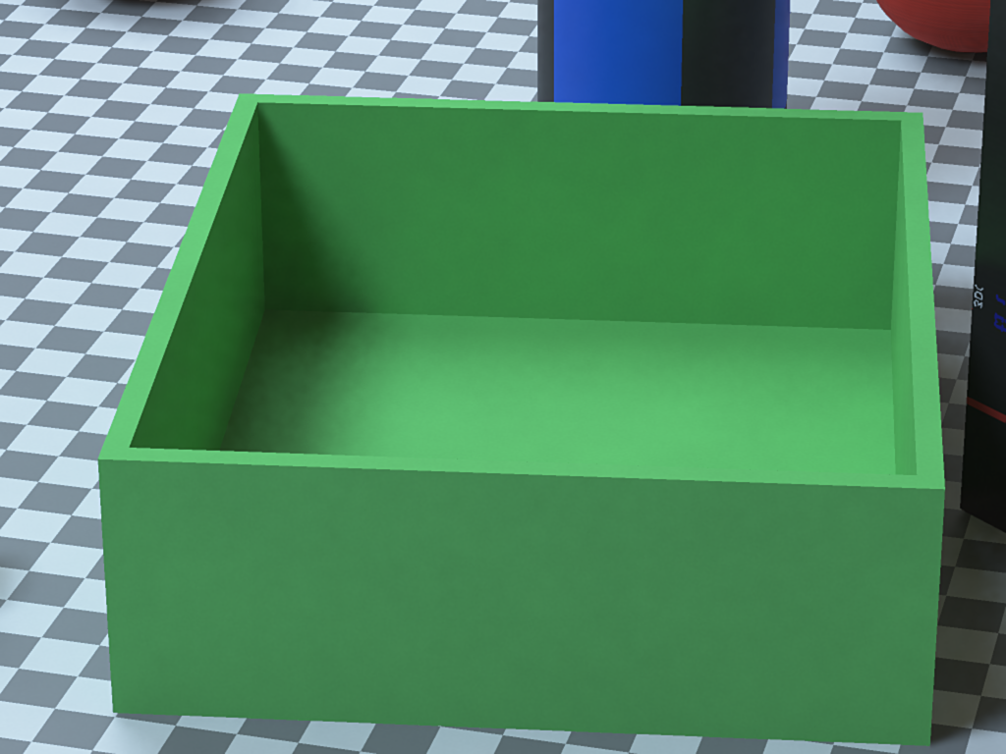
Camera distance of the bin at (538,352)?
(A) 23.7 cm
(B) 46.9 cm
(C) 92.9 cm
C
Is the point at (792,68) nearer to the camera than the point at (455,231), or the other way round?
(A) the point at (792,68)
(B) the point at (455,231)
B
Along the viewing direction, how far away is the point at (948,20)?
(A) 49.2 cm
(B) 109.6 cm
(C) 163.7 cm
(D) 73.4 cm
B
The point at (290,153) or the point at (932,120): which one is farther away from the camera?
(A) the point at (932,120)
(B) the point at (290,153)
A
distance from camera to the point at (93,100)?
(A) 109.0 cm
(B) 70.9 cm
A
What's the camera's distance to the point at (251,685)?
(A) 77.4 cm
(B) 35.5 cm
A
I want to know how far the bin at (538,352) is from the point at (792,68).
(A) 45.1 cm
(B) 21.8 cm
B
